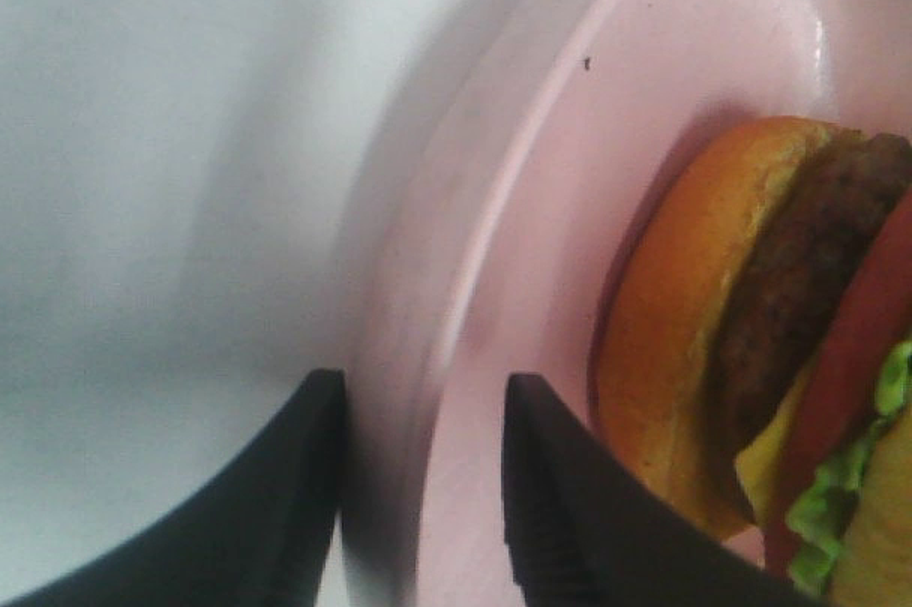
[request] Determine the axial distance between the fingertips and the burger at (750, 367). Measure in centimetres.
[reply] ~1.9 cm
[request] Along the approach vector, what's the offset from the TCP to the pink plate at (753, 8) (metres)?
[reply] ~0.074 m
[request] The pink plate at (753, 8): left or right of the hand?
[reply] right
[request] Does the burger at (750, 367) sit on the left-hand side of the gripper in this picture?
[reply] no
